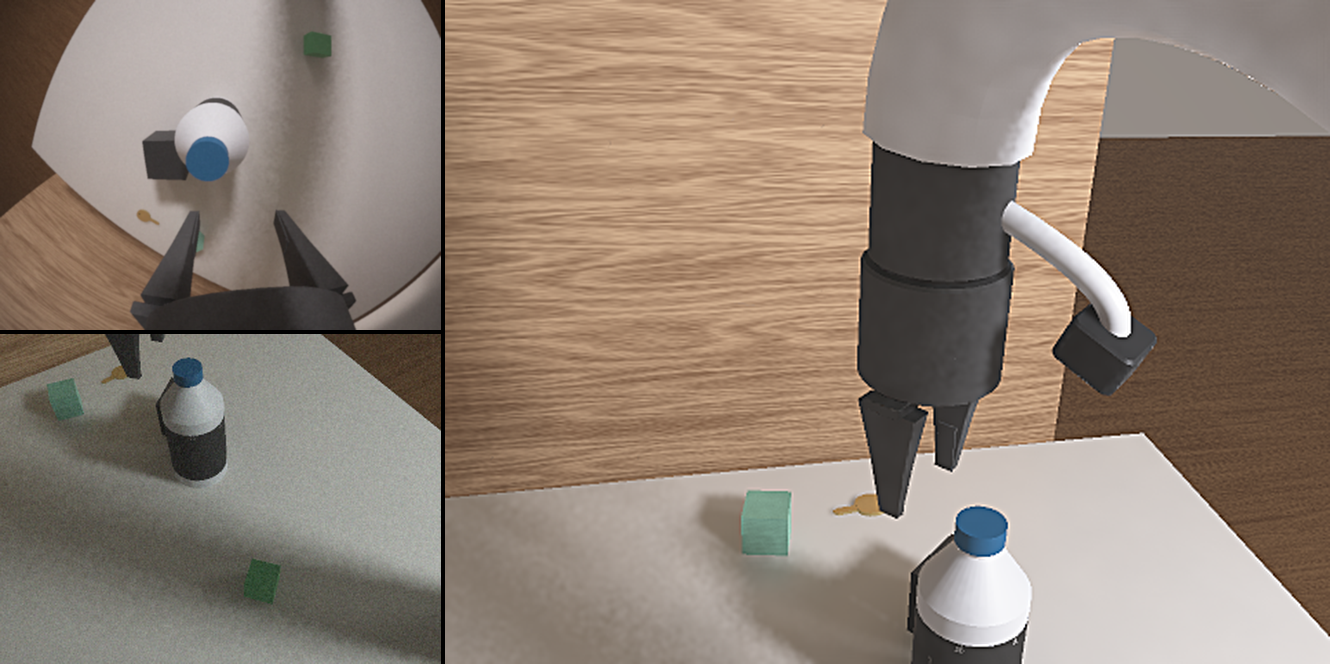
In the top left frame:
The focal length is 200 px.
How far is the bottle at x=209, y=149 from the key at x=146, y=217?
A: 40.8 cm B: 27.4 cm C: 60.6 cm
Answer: B
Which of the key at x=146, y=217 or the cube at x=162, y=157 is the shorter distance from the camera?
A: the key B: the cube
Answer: B
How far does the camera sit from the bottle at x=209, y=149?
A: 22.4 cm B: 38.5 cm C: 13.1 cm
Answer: C
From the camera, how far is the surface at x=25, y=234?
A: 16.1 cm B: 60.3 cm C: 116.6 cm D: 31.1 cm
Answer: D
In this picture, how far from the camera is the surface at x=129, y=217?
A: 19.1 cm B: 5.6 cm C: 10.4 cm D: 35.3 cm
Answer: D
